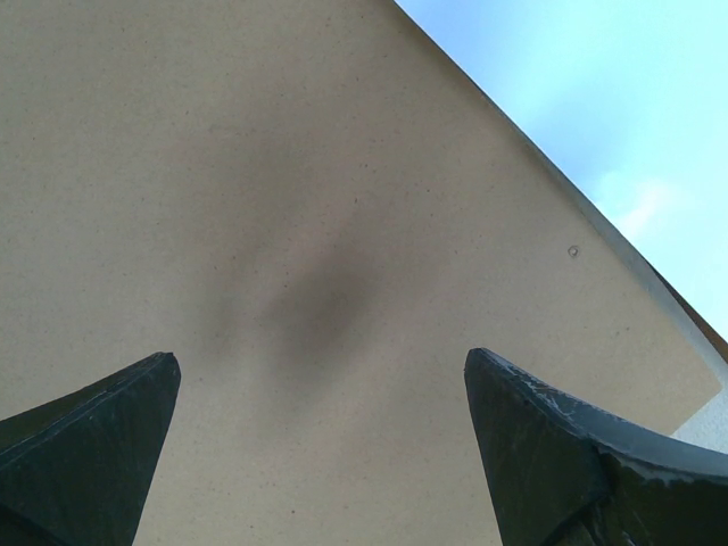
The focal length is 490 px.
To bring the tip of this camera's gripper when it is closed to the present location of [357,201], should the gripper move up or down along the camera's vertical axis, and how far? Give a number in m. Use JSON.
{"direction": "up", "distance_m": 0.055}

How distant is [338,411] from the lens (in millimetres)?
214

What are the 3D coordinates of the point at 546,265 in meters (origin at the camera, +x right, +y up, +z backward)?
(0.079, 0.003, -0.215)

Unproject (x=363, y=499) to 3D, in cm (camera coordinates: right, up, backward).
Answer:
(0.0, -10.4, -22.3)

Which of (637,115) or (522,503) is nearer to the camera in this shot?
(522,503)

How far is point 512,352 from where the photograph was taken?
0.219 meters

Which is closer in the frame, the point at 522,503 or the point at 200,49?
the point at 522,503

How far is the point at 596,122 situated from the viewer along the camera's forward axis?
0.208m

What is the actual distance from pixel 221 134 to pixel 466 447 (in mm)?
173

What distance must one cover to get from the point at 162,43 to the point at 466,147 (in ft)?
0.413

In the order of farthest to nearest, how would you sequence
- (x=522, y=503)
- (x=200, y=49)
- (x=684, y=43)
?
(x=684, y=43) → (x=200, y=49) → (x=522, y=503)

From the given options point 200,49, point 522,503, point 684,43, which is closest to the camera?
point 522,503

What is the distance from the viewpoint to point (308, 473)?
0.218 metres

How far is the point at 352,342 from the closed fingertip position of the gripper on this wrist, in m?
0.063

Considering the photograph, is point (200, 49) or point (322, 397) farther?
point (322, 397)

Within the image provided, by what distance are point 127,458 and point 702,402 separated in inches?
9.84

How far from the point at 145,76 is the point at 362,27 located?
0.086 metres

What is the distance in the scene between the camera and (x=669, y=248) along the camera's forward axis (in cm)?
22.0

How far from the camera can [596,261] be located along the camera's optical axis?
0.217 metres

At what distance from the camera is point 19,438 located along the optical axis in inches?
3.04

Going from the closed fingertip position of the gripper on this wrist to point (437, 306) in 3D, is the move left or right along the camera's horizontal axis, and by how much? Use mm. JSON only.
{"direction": "right", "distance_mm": 44}

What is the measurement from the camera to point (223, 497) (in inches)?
8.46

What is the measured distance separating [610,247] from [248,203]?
0.157 meters

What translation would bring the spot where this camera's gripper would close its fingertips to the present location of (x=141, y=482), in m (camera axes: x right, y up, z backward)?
(-0.042, -0.025, 0.030)

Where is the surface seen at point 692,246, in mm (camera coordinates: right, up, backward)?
(146, 12, -221)

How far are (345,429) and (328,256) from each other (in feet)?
0.255

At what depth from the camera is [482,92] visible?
200 millimetres
